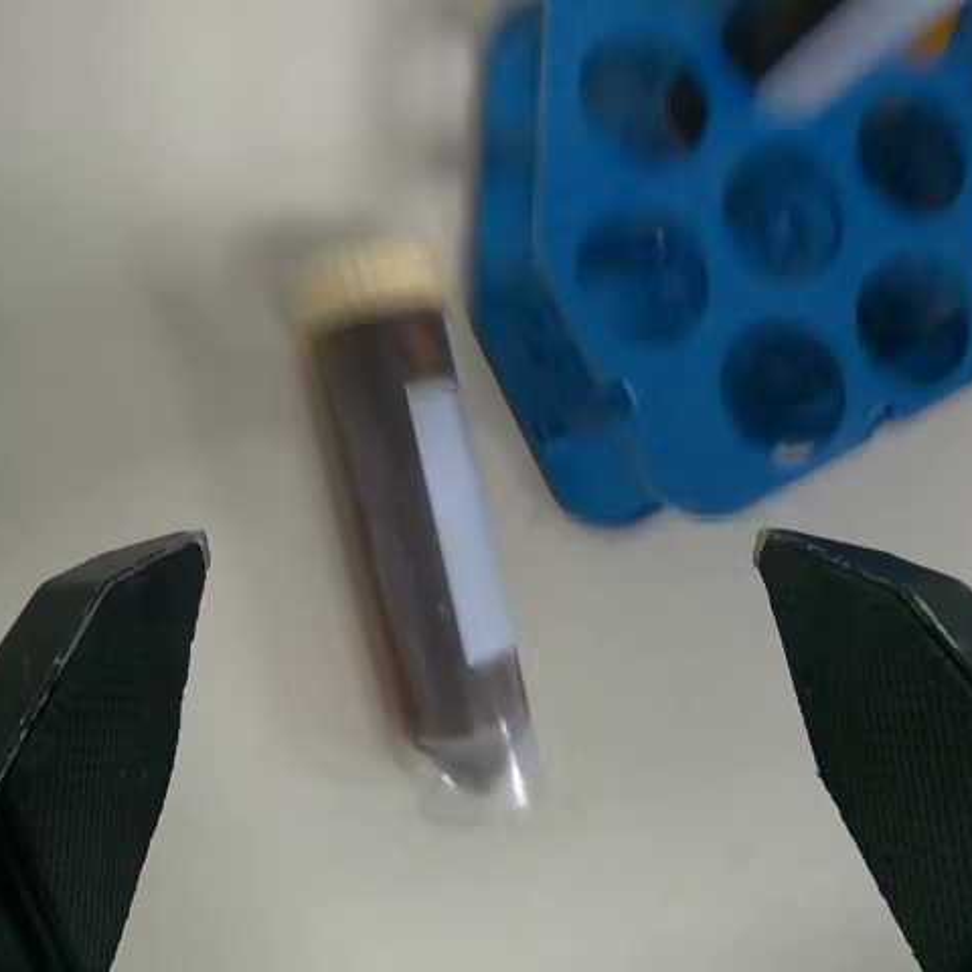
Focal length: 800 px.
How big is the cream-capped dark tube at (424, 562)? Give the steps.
Actual span ≈ 12.8 cm
Opposite edges: (358, 248), (477, 811)
Span in pixels = √((477 - 358)² + (811 - 248)²) = 575 px
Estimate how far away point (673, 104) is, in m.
0.16
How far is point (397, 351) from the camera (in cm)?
16.1
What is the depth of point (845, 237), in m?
0.17
